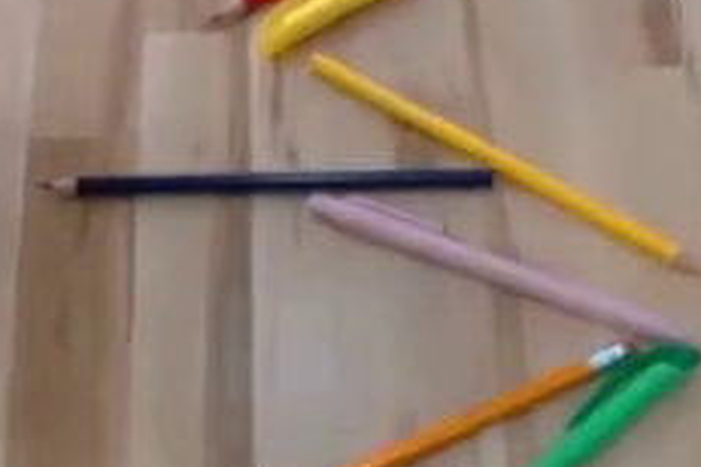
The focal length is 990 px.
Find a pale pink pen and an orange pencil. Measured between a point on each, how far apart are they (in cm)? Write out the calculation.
Pale pink pen: at (371, 219), depth ≈ 37.4 cm
Orange pencil: at (432, 441), depth ≈ 34.6 cm
Gap across the image ≈ 8.4 cm
Depth gap = 37.4 − 34.6 = 2.8 cm
Distance = √(gap across the image² + depth gap²) = √(8.4² + 2.8²) = 8.9 cm
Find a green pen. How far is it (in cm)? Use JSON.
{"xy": [660, 368], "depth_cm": 34.7}
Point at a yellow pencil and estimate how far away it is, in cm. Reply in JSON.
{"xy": [323, 7], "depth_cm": 40.1}
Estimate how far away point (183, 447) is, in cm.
35.1
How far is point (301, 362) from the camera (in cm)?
36.1
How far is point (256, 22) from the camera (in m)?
0.411
